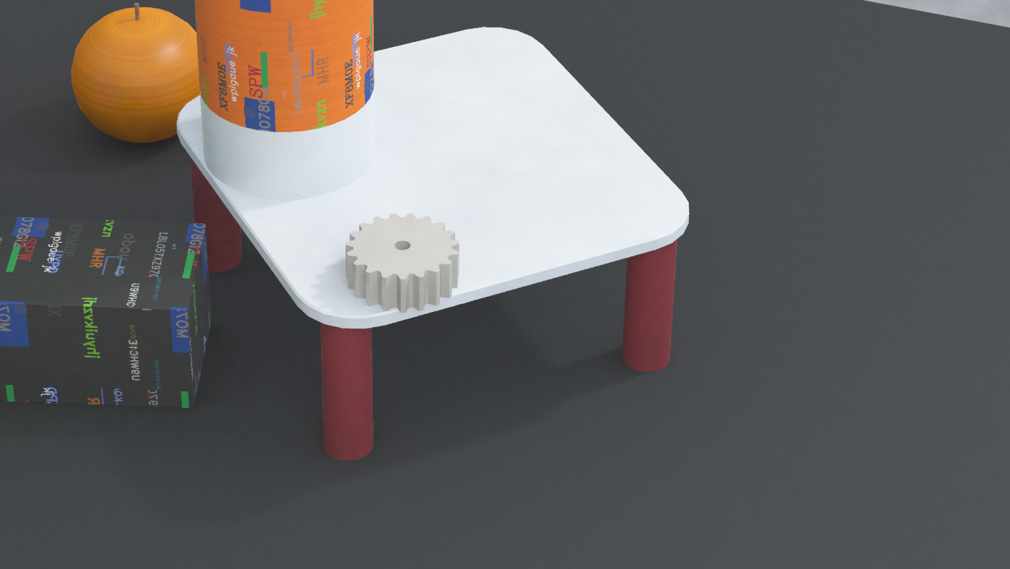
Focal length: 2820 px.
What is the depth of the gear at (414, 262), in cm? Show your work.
Real size ≈ 5.4 cm
Edge pixels: (345, 262), (459, 262)
Size in pixels = 459 − 345 = 114 px
Depth = focal length × real size / size in pixels = 2820 × 5.4 / 114 = 133.6 cm
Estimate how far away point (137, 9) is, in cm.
158.4
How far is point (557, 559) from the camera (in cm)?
133.7
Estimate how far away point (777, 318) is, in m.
1.49
